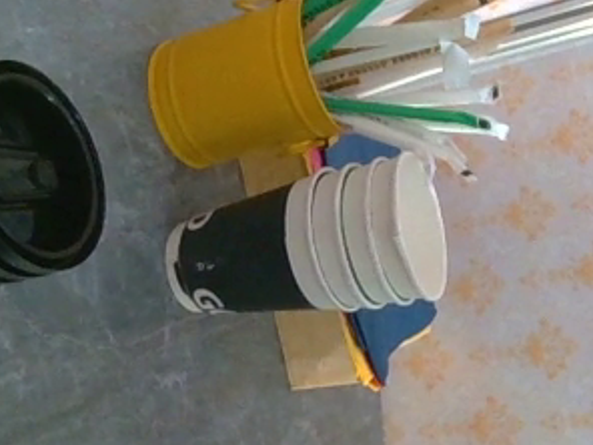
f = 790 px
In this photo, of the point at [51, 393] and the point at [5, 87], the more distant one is the point at [51, 393].
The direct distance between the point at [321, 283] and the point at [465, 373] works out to 417 millimeters.
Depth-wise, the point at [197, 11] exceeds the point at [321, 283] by 149 millimeters.
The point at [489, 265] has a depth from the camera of 832 millimeters.
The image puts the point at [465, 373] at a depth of 816 millimeters.
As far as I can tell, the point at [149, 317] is 475 millimeters from the camera.
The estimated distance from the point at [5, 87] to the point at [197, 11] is 301 millimeters.
